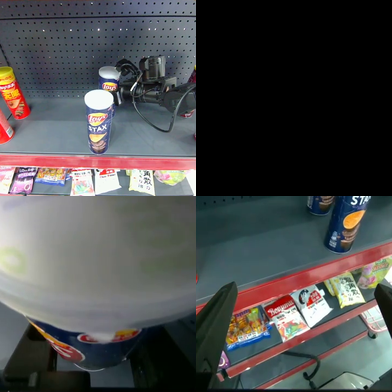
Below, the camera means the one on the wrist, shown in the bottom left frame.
Depth-wise, pixel (x=108, y=377) or pixel (x=188, y=325): which comes first? -> Pixel (x=108, y=377).
Please give distance of pixel (x=188, y=325) from pixel (x=108, y=377). -> 12.2 cm.
Find the depth of pixel (x=2, y=338). -> 21.4 cm.
i need the depth for pixel (x=181, y=327) -> 24.6 cm.
What's the depth of pixel (x=0, y=313) in this frame? -> 23.1 cm.
Can you estimate how far pixel (x=194, y=359) is from pixel (x=181, y=327)? -> 4.0 cm.
Between pixel (x=0, y=313) and pixel (x=2, y=338), how far is it? -> 3.7 cm.
Given 10 cm, is pixel (x=194, y=359) nearer the camera than that? Answer yes or no. -> No.
